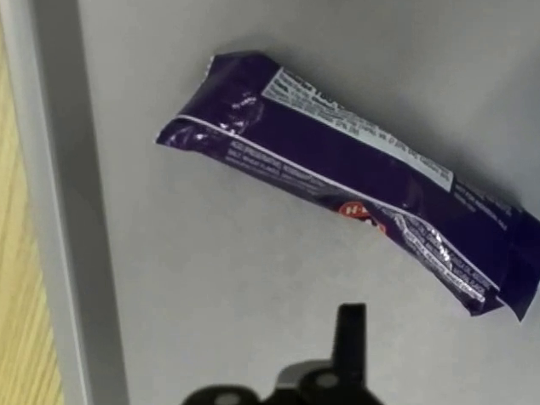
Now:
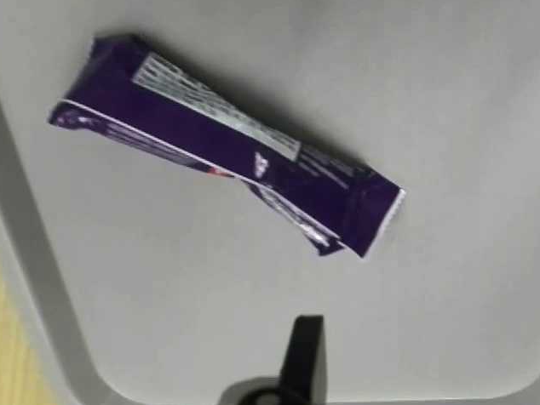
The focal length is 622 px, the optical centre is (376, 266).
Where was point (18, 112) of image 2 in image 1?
[110, 133]
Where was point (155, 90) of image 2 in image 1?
[288, 105]
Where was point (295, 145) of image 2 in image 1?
[449, 174]
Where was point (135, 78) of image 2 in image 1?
[265, 92]
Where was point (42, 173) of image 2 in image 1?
[124, 210]
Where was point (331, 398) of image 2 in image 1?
out of view
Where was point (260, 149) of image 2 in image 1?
[410, 173]
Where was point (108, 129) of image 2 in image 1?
[230, 149]
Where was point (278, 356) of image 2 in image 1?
out of view
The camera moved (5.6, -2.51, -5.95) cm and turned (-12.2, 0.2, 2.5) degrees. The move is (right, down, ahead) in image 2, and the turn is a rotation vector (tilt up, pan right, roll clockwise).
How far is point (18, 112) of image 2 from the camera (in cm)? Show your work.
In image 1: (110, 133)
Lens distortion: small
Corrected for the turn = (110, 133) rotated by (12.2, -0.2, -2.5) degrees = (80, -2)
Parallax in y = -2 - 112 = -114 px
Pixels from centre = -2 - 266 = -268 px
Depth = (focal length * move down - pixels from centre * move ahead) / parallax = (622 * (-2.51) - (-268) * (-5.95)) / (-114) = (-1561.22 - 1594.6) / (-114) = -3155.82 / (-114) = 27.7 cm
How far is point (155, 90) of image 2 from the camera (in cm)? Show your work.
In image 1: (288, 105)
Lens distortion: small
Corrected for the turn = (288, 105) rotated by (12.2, -0.2, -2.5) degrees = (268, -43)
Parallax in y = -43 - 90 = -133 px
Pixels from centre = -43 - 266 = -309 px
Depth = (focal length * move down - pixels from centre * move ahead) / parallax = (622 * (-2.51) - (-309) * (-5.95)) / (-133) = (-1561.22 - 1838.55) / (-133) = -3399.77 / (-133) = 25.6 cm
